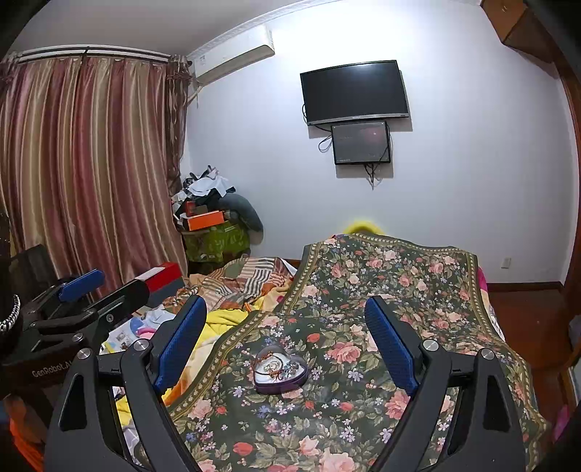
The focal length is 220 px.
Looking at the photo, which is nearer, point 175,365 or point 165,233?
point 175,365

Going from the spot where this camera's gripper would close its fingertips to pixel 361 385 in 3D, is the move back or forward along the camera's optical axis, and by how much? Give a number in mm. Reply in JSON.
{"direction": "forward", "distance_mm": 179}

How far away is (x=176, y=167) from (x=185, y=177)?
0.499ft

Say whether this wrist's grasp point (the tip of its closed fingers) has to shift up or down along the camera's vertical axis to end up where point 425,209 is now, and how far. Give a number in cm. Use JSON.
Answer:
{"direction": "up", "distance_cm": 24.7}

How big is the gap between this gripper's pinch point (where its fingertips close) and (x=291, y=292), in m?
0.63

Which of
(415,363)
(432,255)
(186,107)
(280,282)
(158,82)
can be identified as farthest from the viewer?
(186,107)

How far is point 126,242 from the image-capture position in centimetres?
148.3

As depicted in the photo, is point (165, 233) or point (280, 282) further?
point (165, 233)

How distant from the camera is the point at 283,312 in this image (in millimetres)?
671

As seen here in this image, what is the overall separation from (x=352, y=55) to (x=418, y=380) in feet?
6.01

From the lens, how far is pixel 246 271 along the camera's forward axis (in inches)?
49.27

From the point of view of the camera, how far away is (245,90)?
1623 millimetres

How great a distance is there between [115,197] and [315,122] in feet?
5.33

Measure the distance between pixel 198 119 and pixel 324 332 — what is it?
7.441 feet

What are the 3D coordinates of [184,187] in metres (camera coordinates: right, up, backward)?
(-0.908, 0.487, -1.896)

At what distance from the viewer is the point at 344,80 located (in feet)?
3.98

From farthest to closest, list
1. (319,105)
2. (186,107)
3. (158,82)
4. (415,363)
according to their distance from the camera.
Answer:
(186,107), (158,82), (319,105), (415,363)

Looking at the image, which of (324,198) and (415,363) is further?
(324,198)

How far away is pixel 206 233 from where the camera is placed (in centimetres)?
164.9

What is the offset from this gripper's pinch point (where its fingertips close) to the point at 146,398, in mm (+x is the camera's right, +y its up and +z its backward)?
(-45, -14, 81)

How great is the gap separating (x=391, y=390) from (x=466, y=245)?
4.873 ft

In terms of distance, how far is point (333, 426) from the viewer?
24.8cm

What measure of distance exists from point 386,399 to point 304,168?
1573 mm

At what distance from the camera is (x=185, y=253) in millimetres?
1846

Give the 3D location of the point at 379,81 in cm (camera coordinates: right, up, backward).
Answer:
(63.6, 104.3, -111.1)

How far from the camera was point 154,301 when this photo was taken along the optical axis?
3.475ft

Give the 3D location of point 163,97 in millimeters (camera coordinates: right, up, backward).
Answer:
(-1171, 1393, -1646)
